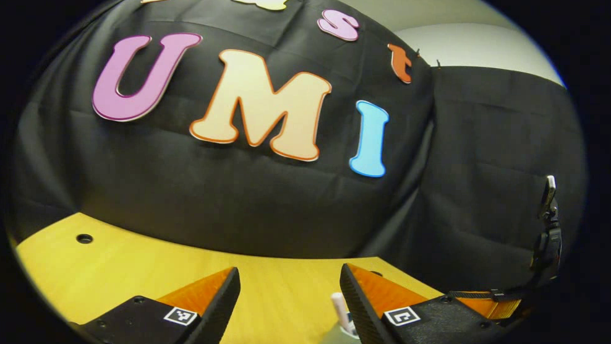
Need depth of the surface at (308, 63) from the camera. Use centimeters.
47.6 cm.
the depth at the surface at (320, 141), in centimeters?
51.2 cm.
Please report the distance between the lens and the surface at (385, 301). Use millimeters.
83 mm.
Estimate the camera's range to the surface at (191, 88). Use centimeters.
36.2 cm.
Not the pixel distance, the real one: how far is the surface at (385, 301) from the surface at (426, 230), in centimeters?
67.5 cm.
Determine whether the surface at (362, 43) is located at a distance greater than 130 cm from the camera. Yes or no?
No.
